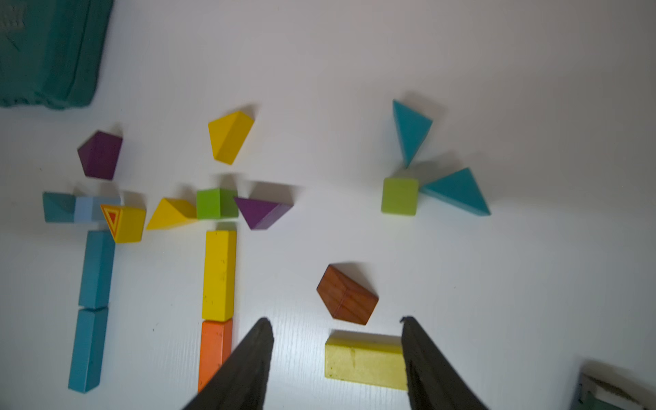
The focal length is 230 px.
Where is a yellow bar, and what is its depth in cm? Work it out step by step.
Pixel: (219, 240)
Edge pixels: (204, 275), (234, 276)
Apparent size = sqrt((234 - 204)**2 + (276 - 275)**2) = 30 px
Real size ~ 3.2 cm
Depth = focal length * real size / apparent size = 230 * 3.2 / 30 = 24.5 cm
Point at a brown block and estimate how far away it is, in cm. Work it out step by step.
Pixel: (349, 302)
Edge pixels: (319, 282), (369, 316)
Apparent size = sqrt((369 - 319)**2 + (316 - 282)**2) = 60 px
Real size ~ 5.5 cm
Depth = focal length * real size / apparent size = 230 * 5.5 / 60 = 21.1 cm
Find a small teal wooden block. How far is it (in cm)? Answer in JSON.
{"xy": [92, 319], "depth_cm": 28.3}
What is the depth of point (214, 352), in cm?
24.4
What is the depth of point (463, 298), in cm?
20.9
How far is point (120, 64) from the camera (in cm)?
32.9
